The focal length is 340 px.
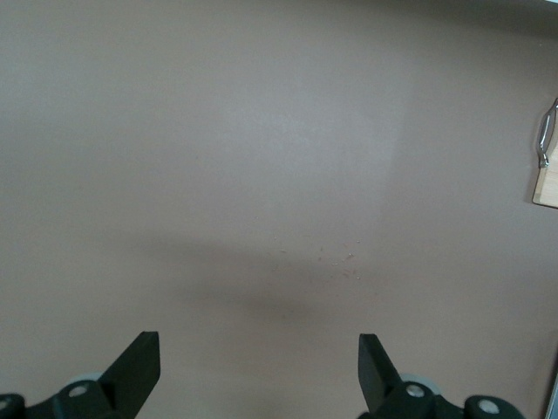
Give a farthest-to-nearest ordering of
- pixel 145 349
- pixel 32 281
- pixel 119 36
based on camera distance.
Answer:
pixel 32 281, pixel 119 36, pixel 145 349

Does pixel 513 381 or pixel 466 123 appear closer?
pixel 466 123

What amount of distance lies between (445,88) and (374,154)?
0.156 m

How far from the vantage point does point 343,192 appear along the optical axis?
0.561 meters

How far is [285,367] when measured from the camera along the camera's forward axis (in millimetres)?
590

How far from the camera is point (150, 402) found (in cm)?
59.3

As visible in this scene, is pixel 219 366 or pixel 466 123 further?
pixel 219 366

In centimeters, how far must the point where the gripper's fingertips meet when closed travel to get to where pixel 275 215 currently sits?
40.3

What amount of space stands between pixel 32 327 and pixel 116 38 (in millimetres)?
504

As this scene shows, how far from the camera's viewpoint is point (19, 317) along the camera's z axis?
1.888ft

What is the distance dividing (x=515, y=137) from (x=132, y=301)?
2.297ft

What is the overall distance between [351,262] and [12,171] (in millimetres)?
582

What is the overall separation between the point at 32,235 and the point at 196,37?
425 millimetres

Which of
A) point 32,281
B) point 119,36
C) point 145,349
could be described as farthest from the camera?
point 32,281

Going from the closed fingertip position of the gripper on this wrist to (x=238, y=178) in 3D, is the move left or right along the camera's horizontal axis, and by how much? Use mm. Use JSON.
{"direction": "left", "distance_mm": 61}

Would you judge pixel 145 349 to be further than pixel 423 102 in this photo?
No

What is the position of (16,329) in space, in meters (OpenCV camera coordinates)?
(-0.458, 0.200, 0.577)

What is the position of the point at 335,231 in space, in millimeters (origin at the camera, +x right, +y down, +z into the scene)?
(90, 31, 568)

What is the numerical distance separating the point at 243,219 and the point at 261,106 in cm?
18.5

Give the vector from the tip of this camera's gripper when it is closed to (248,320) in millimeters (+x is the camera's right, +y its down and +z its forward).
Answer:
(-46, 123, 417)

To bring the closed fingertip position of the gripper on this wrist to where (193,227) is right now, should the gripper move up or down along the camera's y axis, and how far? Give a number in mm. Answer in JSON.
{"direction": "up", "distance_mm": 39}

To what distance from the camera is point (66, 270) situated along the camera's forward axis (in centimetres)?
56.8

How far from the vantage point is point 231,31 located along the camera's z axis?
0.533 metres

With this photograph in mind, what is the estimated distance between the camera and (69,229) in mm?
561

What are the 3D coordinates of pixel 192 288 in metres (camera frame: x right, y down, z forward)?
(-0.152, 0.128, 0.574)

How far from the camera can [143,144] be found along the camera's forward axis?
548mm

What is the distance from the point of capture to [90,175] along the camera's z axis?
1.812 feet
